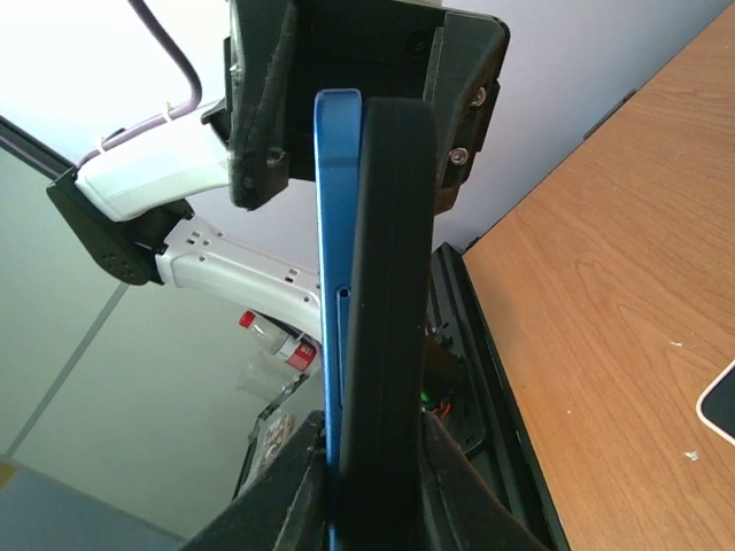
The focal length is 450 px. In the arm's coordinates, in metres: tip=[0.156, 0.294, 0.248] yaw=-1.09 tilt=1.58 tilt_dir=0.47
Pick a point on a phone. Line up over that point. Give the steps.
Phone: pixel (716, 404)
Spot straight below the gripper: below the image
Error right in the image ≈ 0.049 m
Error up in the image ≈ 0.132 m
Image right, in the arm's axes = (cos(yaw), sin(yaw)) = (cos(-1.09), sin(-1.09)) = (0.462, -0.887)
Image up, in the arm's axes = (-sin(yaw), cos(yaw)) = (0.887, 0.462)
Move = error right × image right + error up × image up = 0.049 × (0.462, -0.887) + 0.132 × (0.887, 0.462) = (0.140, 0.018) m
Goal = tip + move = (0.156, 0.294) + (0.140, 0.018) = (0.296, 0.312) m
Distance to move = √(0.140² + 0.018²) = 0.141 m
Lined up already (within 0.02 m)? 0.141 ≥ 0.02, so no
